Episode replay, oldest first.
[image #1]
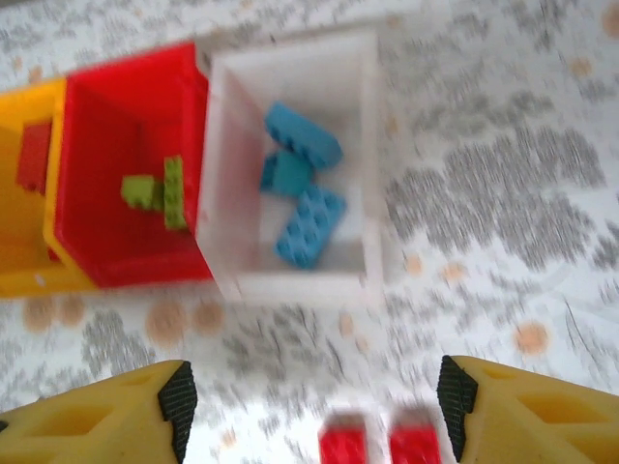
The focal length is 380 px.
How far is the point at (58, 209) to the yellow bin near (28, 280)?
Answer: It's about 9.4 cm.
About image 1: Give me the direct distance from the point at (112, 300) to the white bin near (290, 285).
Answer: Straight line: 19.4 cm.
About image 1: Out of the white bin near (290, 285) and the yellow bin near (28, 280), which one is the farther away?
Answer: The yellow bin is deeper.
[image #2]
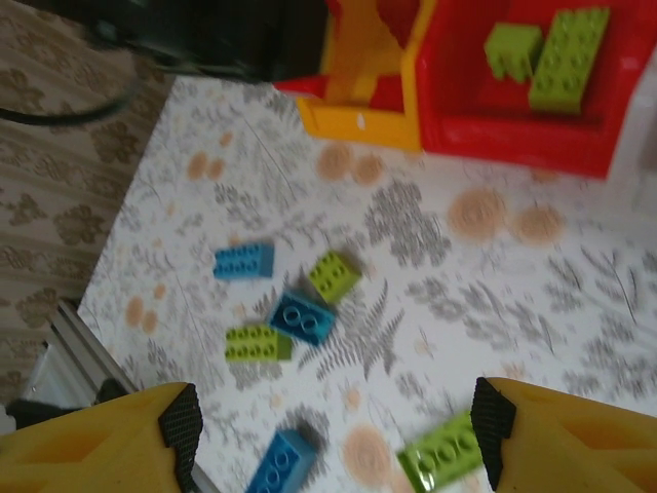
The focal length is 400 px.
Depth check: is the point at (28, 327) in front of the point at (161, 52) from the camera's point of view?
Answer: no
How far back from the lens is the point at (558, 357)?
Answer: It's about 24.0 cm away.
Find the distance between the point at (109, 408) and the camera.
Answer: I'd say 7.7 cm.
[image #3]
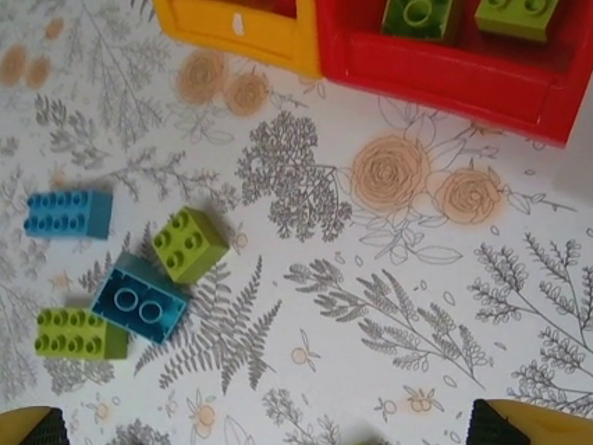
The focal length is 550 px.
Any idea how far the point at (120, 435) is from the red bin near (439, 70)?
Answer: Somewhere around 27.4 cm.
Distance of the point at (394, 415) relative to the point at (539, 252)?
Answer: roughly 9.8 cm
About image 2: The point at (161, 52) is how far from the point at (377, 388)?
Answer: About 25.9 cm, straight-line.
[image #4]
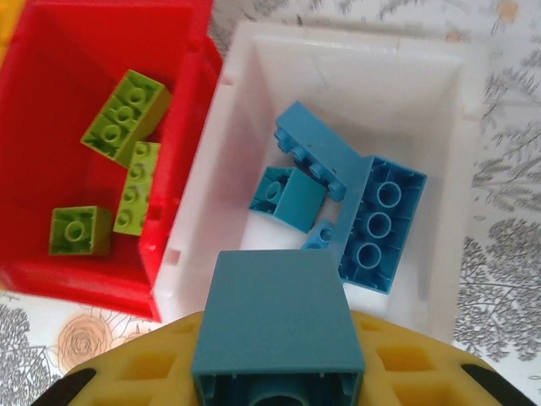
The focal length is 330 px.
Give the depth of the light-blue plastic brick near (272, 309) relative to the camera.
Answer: Around 7.1 cm.
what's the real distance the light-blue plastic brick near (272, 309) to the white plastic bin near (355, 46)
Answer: 13.6 cm or so.
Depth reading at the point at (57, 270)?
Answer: 18.8 cm from the camera.
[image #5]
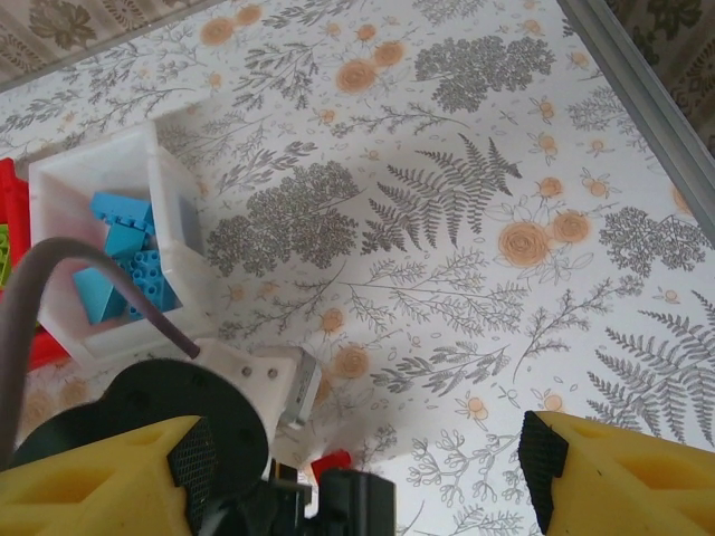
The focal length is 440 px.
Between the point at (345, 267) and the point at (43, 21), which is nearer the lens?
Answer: The point at (345, 267), by the look of it.
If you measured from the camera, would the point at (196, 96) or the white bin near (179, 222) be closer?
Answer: The white bin near (179, 222) is closest.
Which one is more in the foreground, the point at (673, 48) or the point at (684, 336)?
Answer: The point at (684, 336) is nearer the lens.
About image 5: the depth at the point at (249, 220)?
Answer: Looks like 41.7 cm.
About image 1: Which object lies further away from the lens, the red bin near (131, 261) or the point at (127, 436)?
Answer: The more distant is the red bin near (131, 261).
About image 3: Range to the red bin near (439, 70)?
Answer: Estimated at 23.3 cm.
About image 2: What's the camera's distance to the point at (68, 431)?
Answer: 7.0 cm.
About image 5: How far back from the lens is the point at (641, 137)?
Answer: Somewhere near 37.7 cm.
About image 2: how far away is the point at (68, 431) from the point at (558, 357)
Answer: 25.4 cm
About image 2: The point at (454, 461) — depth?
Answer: I'd estimate 24.8 cm.
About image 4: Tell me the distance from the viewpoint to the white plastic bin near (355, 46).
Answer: I'd say 15.7 cm.
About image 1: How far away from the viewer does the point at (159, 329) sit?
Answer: The point at (159, 329) sits about 33.3 cm away.
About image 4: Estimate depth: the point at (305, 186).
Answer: I'd estimate 19.8 cm.
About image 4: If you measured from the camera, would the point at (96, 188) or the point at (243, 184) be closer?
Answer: It looks like the point at (243, 184) is nearer.
